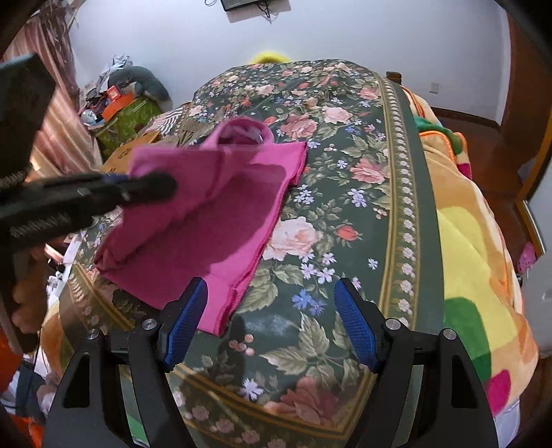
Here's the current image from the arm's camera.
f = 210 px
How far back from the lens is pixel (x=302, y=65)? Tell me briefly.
Approximately 59.9 centimetres.
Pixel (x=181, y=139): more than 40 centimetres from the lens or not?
yes
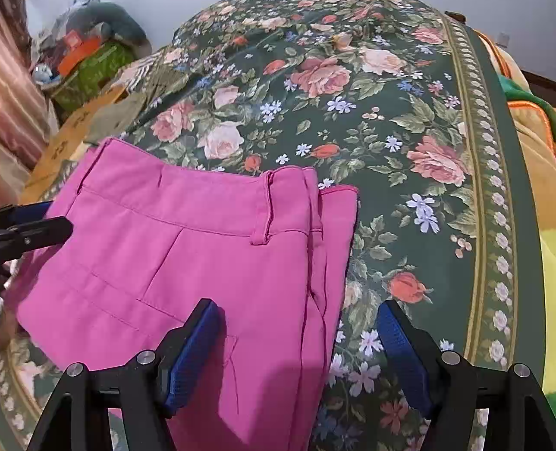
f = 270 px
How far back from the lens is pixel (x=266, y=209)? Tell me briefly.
Approximately 15.0 centimetres.
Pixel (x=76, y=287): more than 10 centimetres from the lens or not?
yes
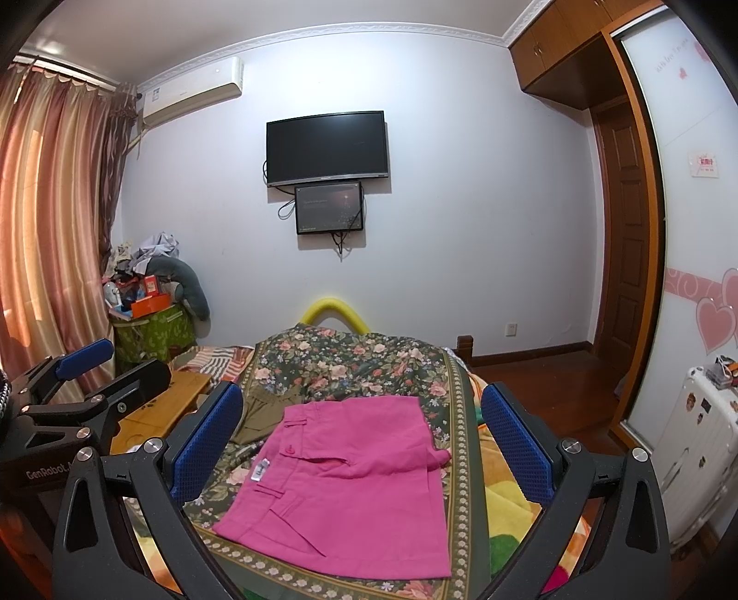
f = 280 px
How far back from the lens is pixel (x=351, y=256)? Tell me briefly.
Approximately 174.3 centimetres.
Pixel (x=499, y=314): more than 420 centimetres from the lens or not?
no
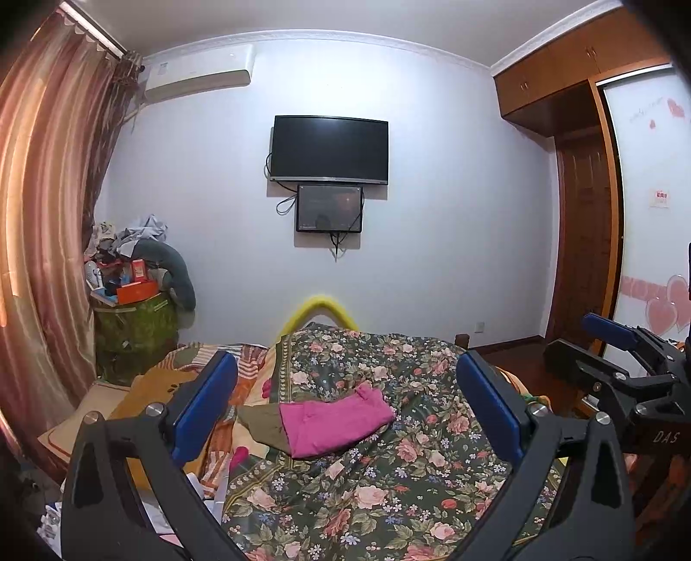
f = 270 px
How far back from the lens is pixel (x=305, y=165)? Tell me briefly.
Approximately 149.8 centimetres.
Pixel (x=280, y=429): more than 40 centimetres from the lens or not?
yes
